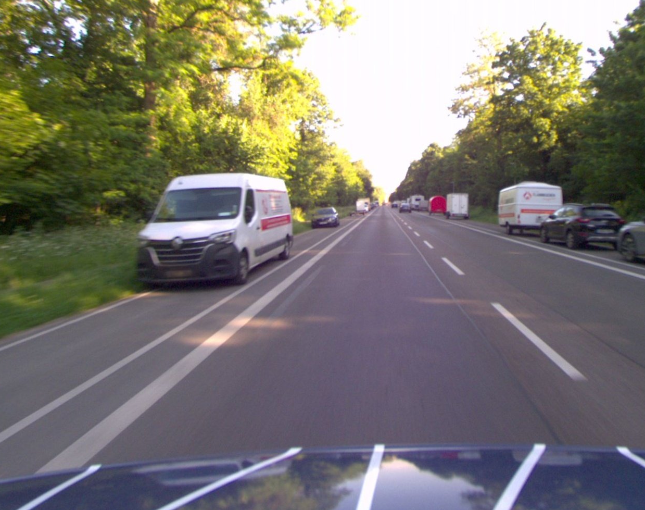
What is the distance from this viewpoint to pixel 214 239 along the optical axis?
9.32 metres

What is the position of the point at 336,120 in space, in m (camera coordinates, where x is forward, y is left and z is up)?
(64.49, -2.30, 18.70)

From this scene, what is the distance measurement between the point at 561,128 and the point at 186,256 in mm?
40915

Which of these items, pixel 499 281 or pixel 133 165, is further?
pixel 133 165

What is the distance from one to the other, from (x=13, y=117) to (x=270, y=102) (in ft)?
111

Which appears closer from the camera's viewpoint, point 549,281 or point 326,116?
point 549,281

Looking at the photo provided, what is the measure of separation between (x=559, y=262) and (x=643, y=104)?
41.4 ft

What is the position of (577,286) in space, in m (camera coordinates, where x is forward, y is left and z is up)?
(8.72, -4.98, -0.61)

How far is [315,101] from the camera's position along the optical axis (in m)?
66.6

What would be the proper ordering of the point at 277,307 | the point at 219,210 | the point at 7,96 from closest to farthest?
the point at 277,307 → the point at 219,210 → the point at 7,96

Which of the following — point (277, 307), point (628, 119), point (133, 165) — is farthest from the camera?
point (628, 119)

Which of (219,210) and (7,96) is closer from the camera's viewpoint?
(219,210)

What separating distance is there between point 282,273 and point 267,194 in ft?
6.73

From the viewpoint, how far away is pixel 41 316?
8.01m

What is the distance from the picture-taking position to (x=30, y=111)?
1605 centimetres

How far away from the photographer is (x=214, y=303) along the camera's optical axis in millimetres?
8814

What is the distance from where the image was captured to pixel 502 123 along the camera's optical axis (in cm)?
4292

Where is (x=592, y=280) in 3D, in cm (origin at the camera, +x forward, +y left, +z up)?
(936, -569, -53)

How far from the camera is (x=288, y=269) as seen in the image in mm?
12813

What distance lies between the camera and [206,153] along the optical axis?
2898 centimetres

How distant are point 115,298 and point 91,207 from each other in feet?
35.6

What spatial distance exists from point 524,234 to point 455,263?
1321 cm

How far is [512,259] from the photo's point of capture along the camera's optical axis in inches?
503
